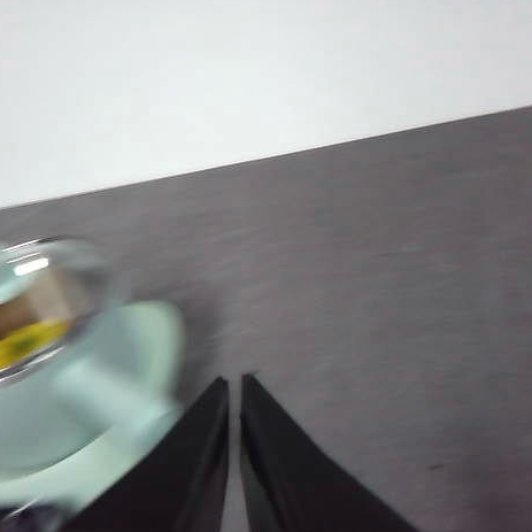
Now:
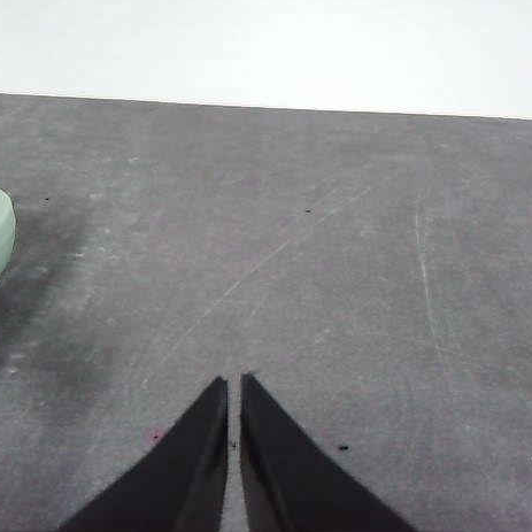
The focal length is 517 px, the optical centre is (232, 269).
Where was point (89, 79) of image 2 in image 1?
[187, 158]
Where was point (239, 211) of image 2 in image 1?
[332, 272]
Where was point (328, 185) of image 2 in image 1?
[404, 228]
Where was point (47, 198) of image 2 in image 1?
[184, 286]
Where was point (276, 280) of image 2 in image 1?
[370, 336]
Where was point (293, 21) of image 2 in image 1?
[351, 72]
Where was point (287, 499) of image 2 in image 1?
on the gripper
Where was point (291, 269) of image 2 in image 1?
[381, 323]
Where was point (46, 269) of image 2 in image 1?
[198, 352]
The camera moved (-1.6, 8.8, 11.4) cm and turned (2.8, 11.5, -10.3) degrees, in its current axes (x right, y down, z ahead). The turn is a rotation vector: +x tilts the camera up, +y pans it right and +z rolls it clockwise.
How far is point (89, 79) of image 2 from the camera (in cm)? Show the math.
In image 1: (187, 158)
Lens distortion: small
With the camera's turn undone = (187, 158) rotated by (-2.8, -11.5, 10.3) degrees = (100, 165)
Shift in y = 165 − 79 = 86 px
Pixels from centre = 165 − 269 = -104 px
Depth = (focal length × move down − pixels from centre × move ahead) ÷ shift = (517 × 8.8 − (-104) × 11.4) ÷ 86 = (4549.6 − (-1185.6)) ÷ 86 = 5735.2 ÷ 86 = 66.7 cm
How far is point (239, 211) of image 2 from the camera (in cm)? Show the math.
In image 1: (332, 272)
Lens distortion: small
With the camera's turn undone = (332, 272) rotated by (-2.8, -11.5, 10.3) degrees = (223, 305)
Shift in y = 305 − 211 = 94 px
Pixels from centre = 305 − 269 = 36 px
Depth = (focal length × move down − pixels from centre × move ahead) ÷ shift = (517 × 8.8 − 36 × 11.4) ÷ 94 = (4549.6 − 410.4) ÷ 94 = 4139.2 ÷ 94 = 44.0 cm
